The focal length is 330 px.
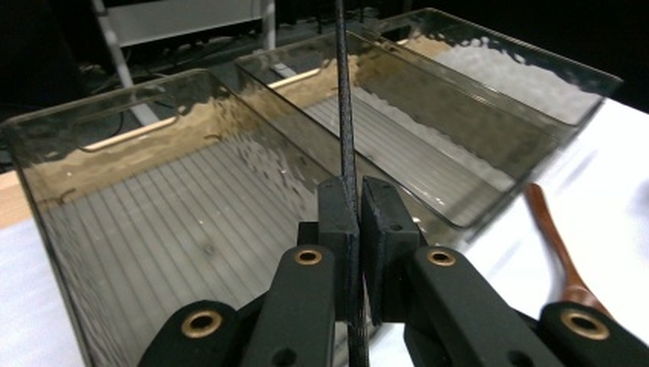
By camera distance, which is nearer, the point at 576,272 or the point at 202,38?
the point at 576,272

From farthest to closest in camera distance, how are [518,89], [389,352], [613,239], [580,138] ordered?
[518,89]
[580,138]
[613,239]
[389,352]

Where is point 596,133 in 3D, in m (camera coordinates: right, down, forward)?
(0.344, -0.063, 0.417)

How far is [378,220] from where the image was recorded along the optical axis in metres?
0.081

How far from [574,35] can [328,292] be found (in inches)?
36.01

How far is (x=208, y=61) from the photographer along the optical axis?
183.0cm

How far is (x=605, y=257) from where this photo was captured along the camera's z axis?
285 mm

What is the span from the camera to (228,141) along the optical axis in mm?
334

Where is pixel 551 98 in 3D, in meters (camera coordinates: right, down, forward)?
(0.286, -0.107, 0.416)

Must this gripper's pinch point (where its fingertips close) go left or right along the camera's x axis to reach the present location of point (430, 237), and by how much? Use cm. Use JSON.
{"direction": "right", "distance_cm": 5.9}

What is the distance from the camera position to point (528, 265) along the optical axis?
0.273 metres

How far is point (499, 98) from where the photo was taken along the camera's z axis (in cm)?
30.7

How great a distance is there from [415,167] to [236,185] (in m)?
0.180

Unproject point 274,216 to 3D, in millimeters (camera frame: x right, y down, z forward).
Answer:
(-42, 28, 283)

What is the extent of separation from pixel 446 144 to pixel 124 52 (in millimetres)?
1774

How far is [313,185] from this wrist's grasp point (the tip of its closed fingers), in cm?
13.0

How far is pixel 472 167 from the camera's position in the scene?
1.143 feet

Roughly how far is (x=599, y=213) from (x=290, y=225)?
300 mm

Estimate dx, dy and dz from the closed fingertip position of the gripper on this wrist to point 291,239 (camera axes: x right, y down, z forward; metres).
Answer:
(-0.036, 0.038, 0.155)

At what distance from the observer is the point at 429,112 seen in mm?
367

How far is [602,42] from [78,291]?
93.5 cm

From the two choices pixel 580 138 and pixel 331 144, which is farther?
pixel 580 138

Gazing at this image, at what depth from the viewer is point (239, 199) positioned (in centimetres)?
29.4

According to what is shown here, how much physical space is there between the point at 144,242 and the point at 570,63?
0.488 m

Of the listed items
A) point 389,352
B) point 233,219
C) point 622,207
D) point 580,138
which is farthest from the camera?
point 580,138

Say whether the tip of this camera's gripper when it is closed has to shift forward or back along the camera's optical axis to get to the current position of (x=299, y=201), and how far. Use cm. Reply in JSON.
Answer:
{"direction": "forward", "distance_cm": 15.6}

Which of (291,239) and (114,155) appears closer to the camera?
(291,239)
